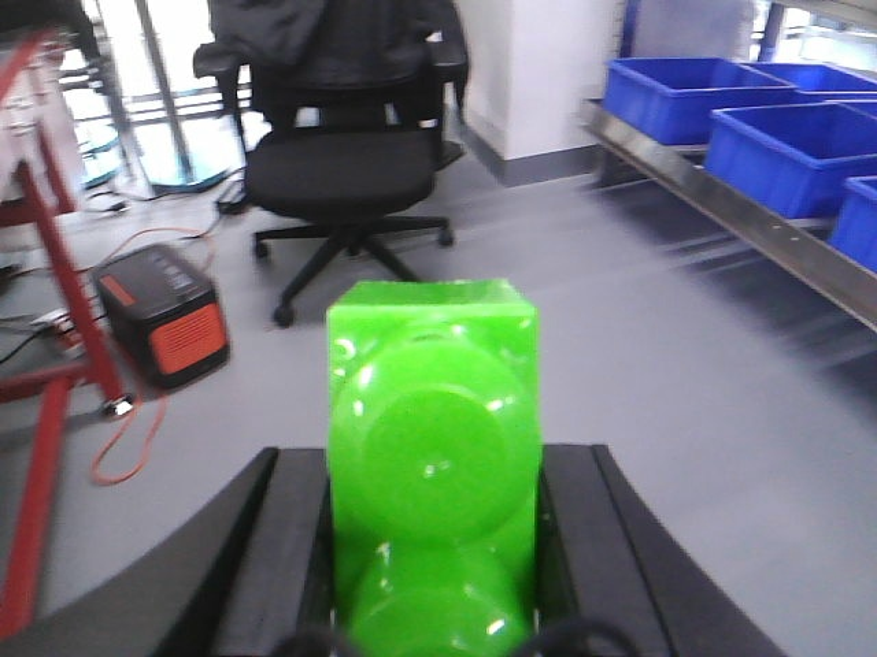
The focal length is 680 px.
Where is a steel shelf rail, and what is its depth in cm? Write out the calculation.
Location: (802, 253)
Opposite edges: (723, 227), (744, 196)
Apparent size = √((744 - 723)² + (227 - 196)²) = 37 px
True size ≈ 8.8 cm
Depth = focal length · true size / apparent size = 680 · 8.8 / 37 = 161.7 cm
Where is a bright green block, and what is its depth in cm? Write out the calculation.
Location: (436, 445)
Opposite edges: (329, 468), (539, 468)
Apparent size = 539 - 329 = 210 px
True size ≈ 3.0 cm
Depth = focal length · true size / apparent size = 680 · 3.0 / 210 = 9.7 cm
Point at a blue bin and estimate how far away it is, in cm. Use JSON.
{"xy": [668, 96], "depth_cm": 183.8}
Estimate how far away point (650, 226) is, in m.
2.23
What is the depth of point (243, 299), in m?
1.96
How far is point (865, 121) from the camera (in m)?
1.79
